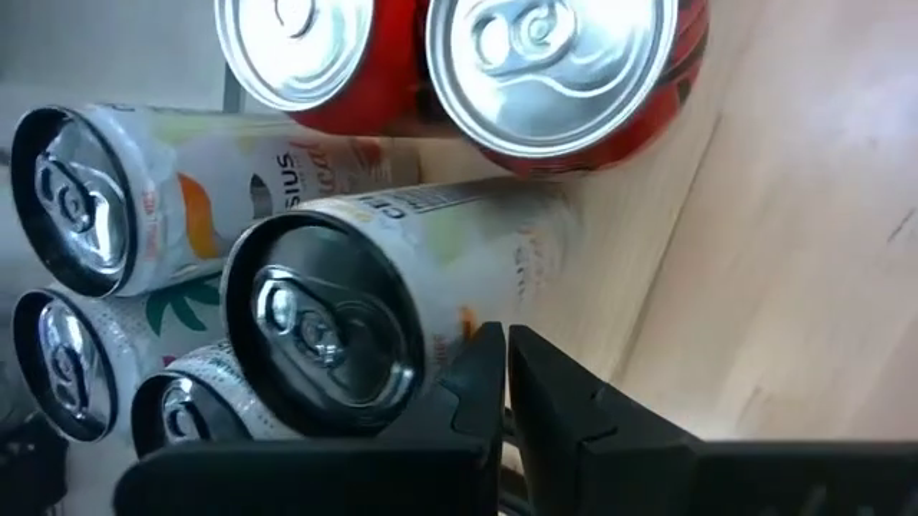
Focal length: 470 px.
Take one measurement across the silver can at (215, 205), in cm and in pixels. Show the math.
True span: about 5.1 cm
Edges: (215, 113), (215, 271)
Span in pixels = 271 - 113 = 158 px
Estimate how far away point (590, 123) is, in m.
0.097
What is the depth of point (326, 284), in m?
0.105
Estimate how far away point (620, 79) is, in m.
0.093
